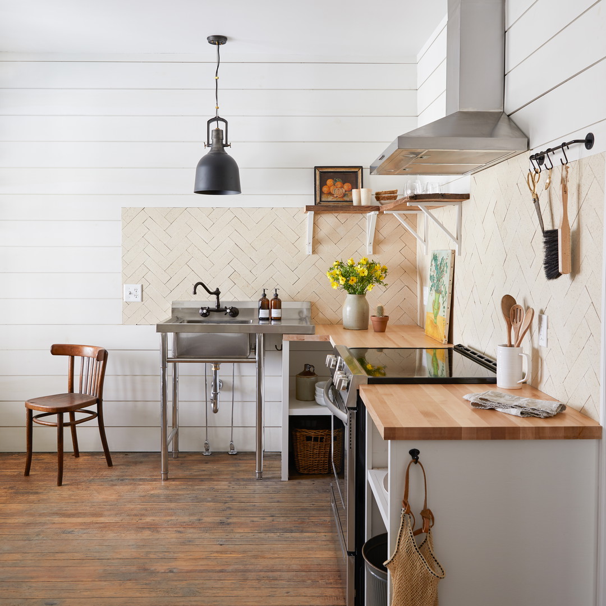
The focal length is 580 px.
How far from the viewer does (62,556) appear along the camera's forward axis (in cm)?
250

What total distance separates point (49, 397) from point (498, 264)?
2.66 m

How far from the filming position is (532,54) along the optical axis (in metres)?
2.01

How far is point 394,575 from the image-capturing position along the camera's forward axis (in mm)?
1491

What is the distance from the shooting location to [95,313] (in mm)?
3746

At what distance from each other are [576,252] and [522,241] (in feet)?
1.31

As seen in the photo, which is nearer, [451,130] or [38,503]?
[451,130]

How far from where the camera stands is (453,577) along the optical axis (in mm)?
1546

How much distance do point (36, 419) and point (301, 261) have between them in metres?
2.01

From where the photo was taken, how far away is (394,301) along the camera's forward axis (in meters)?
3.77

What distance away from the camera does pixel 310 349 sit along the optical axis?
378 cm

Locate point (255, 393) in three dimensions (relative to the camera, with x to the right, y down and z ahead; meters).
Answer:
(-0.31, 0.59, 3.80)

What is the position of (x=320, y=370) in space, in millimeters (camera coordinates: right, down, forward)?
(111, 440, 3775)

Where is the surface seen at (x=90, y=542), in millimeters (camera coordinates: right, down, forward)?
(-958, 1080, 2609)

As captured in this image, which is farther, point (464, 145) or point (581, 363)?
point (464, 145)

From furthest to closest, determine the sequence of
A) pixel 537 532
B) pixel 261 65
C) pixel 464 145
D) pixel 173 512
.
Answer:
1. pixel 261 65
2. pixel 173 512
3. pixel 464 145
4. pixel 537 532

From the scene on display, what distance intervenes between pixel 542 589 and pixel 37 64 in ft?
12.6

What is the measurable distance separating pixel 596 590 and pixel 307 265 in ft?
8.30

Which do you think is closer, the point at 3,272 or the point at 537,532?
the point at 537,532

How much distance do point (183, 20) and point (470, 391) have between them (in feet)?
8.21

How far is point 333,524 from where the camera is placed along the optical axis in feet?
9.14

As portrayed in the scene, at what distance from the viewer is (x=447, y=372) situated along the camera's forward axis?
220cm

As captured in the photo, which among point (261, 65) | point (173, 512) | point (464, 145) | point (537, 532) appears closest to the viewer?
point (537, 532)
